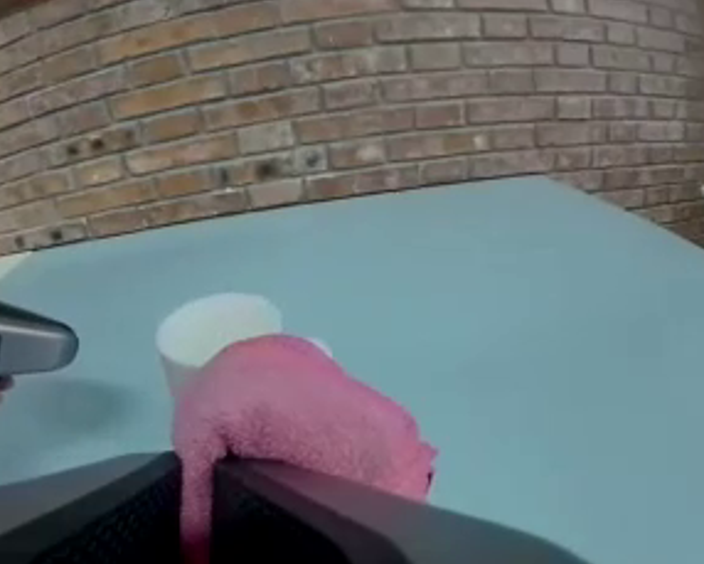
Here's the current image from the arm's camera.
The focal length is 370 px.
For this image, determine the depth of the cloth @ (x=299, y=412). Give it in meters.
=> Roughly 0.11 m.
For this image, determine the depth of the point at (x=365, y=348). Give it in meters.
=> Roughly 0.35 m.
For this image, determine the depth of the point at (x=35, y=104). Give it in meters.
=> Roughly 0.52 m.
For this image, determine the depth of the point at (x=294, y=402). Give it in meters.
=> Roughly 0.11 m.
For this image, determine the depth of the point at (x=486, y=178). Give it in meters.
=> Roughly 0.84 m.
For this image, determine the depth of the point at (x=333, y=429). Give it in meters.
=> Roughly 0.11 m.
